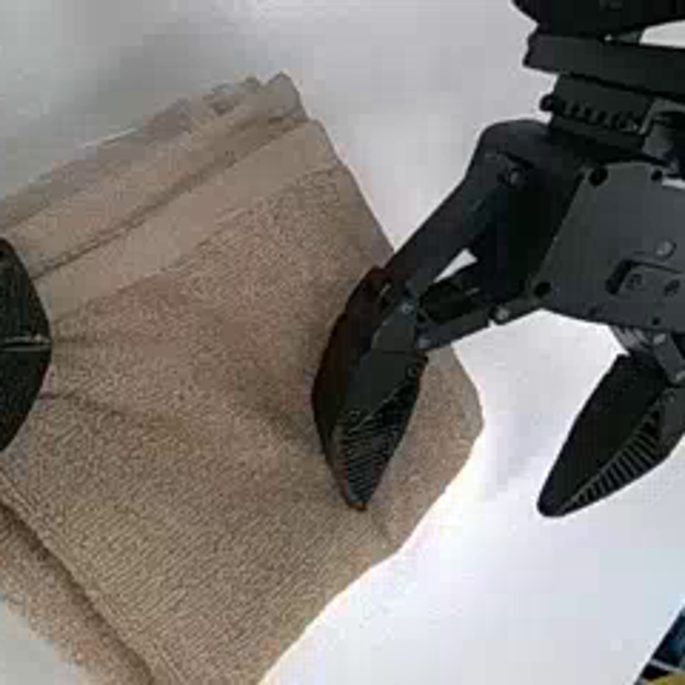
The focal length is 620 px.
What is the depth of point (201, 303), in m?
0.220
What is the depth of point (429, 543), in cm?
33.3
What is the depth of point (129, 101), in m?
0.227
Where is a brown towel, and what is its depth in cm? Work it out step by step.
Position in the image: (158, 532)
Edges: (40, 185), (299, 631)
Size in pixels = √((299 - 40)² + (631 - 185)²) = 516 px
Actual size ≈ 18.2 cm
Depth = focal length × actual size / size in pixels = 620 × 18.2 / 516 = 21.9 cm
